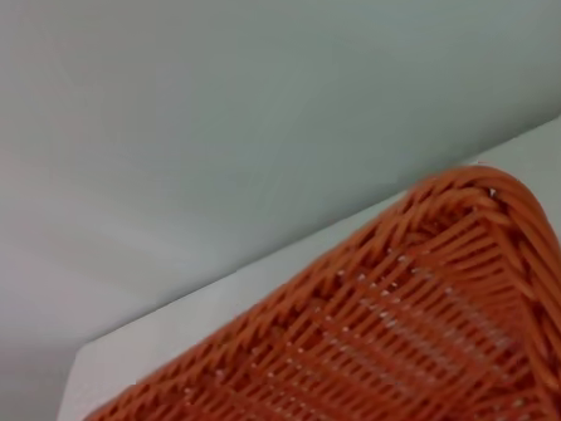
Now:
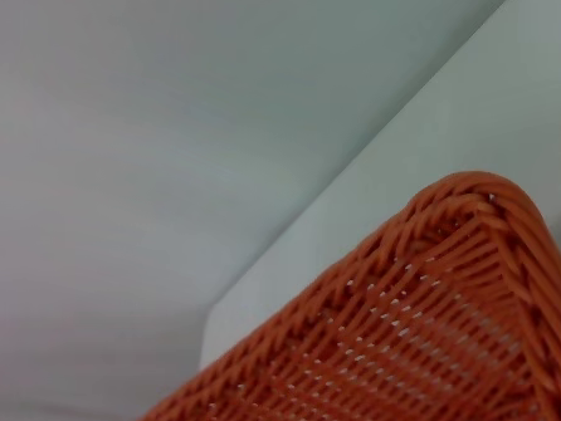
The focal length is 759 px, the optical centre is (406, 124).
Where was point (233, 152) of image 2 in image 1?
[164, 229]
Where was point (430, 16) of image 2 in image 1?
[393, 158]
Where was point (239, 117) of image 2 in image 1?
[183, 203]
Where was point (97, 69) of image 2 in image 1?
[56, 145]
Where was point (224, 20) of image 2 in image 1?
[200, 129]
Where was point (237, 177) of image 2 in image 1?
[159, 250]
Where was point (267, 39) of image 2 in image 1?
[235, 149]
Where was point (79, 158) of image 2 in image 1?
[4, 212]
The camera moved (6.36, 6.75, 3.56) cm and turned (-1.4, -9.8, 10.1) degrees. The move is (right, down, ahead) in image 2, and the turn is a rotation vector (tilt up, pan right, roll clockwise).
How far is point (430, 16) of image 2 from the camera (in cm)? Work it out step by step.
In image 1: (393, 158)
Lens distortion: small
With the camera's turn undone = (393, 158) rotated by (1.4, 9.8, -10.1) degrees = (528, 130)
Disparity in y = 130 − 16 = 114 px
Pixels from centre = 130 − 124 = 6 px
Depth = (focal length × move down − pixels from centre × move ahead) / disparity = (759 × 6.75 − 6 × 3.56) / 114 = (5123.25 − 21.36) / 114 = 5101.89 / 114 = 44.8 cm
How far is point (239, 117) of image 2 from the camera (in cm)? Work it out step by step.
In image 1: (183, 203)
Lens distortion: small
With the camera's turn undone = (183, 203) rotated by (1.4, 9.8, -10.1) degrees = (333, 207)
Disparity in x = 333 − 239 = 94 px
Pixels from centre = 333 − 406 = -73 px
Depth = (focal length × move right − pixels from centre × move ahead) / disparity = (759 × 6.36 − (-73) × 3.56) / 94 = (4827.24 − (-259.88)) / 94 = 5087.12 / 94 = 54.1 cm
